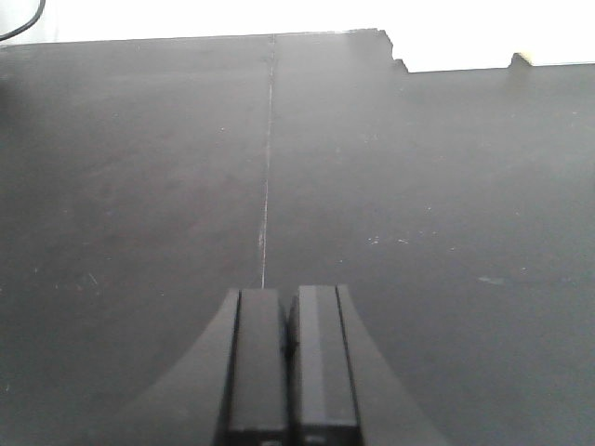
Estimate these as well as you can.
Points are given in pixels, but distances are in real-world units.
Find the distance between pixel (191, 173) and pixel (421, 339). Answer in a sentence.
It comes to 25.6 cm.
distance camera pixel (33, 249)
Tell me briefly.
About 34.9 cm.
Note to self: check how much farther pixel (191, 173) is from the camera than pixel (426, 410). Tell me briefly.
Looks like 19.5 cm.
